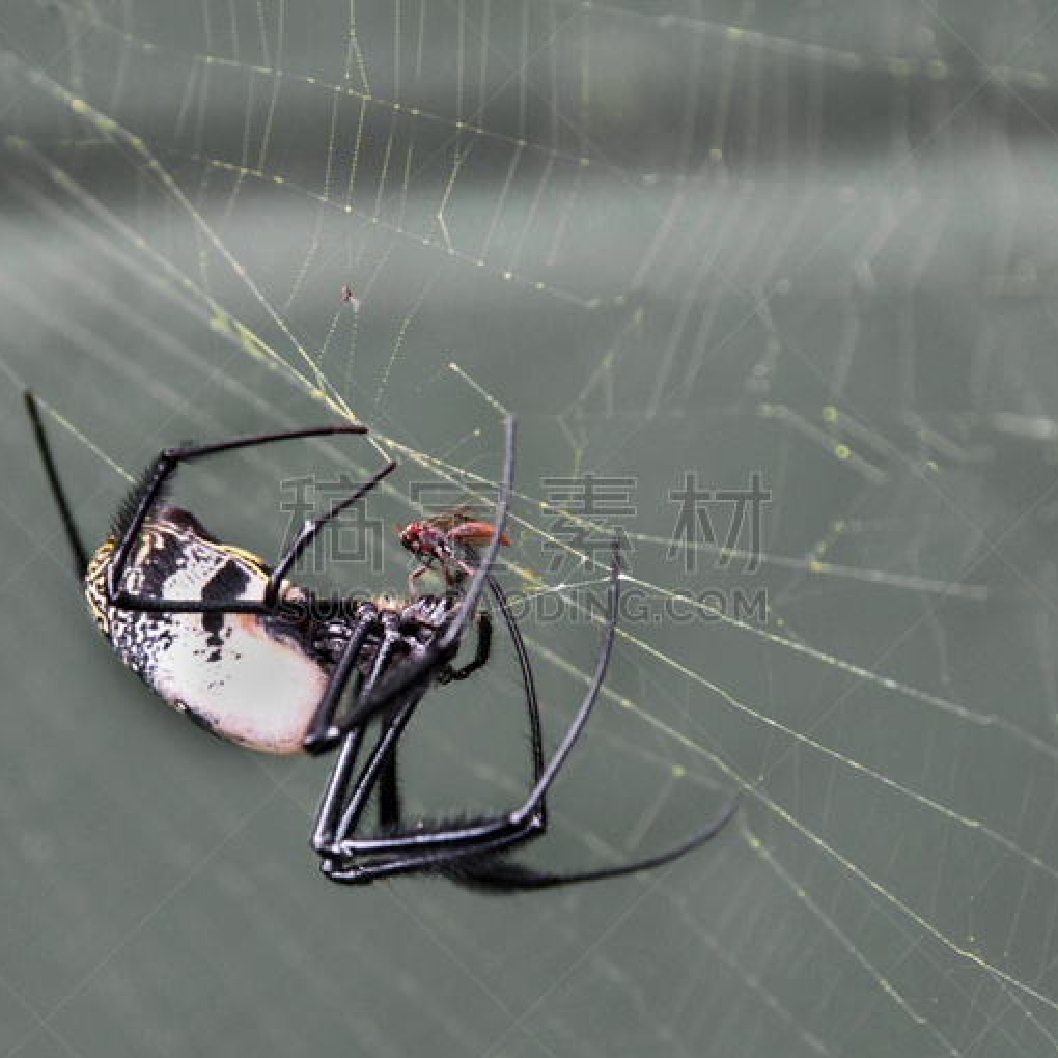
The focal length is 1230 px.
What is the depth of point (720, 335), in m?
0.15
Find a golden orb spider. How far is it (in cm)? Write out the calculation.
Location: (310, 666)
Edge pixels: (30, 418), (633, 872)
Span in the image = sqrt((633 - 30)^2 + (872 - 418)^2) = 755 px
Real span: about 7.0 cm
Depth = focal length * real span / span in the image = 1230 * 7.0 / 755 = 11.4 cm
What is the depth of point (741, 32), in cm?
15.7
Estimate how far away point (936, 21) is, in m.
0.16
